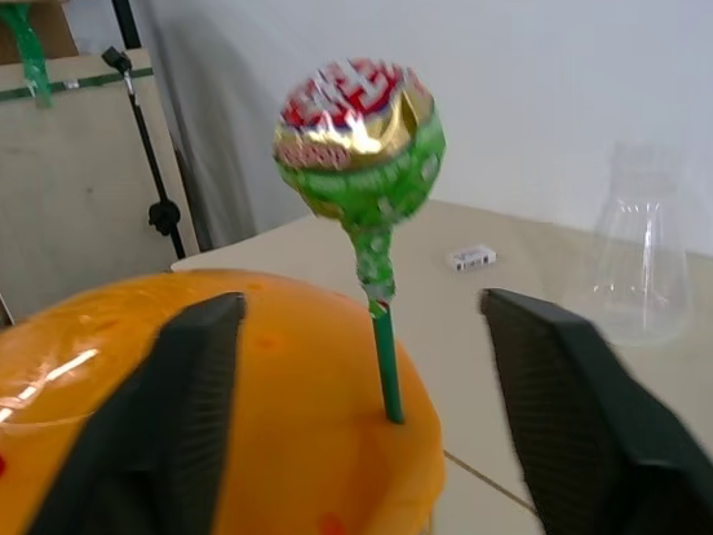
- Distance of the point at <669, 332> from the lens in centimeters? No need to be exact.
- about 40 centimeters
- Say the depth of the point at <114, 287>. Give it in centimeters. No need to be exact.
- about 17 centimeters
- Estimate how far from the lens the point at <35, 56> is. Give it in centimeters. No need to be exact.
- about 82 centimeters
- How far is the point at <642, 220> from me, looking through this camera in centimeters? No need to be exact.
- about 41 centimeters
- Which is nearer in depth, the point at <337, 412> or the point at <9, 91>?
- the point at <337, 412>
- How far is the point at <509, 296> from the point at <642, 220> in centimeters? No need to be exact.
- about 37 centimeters
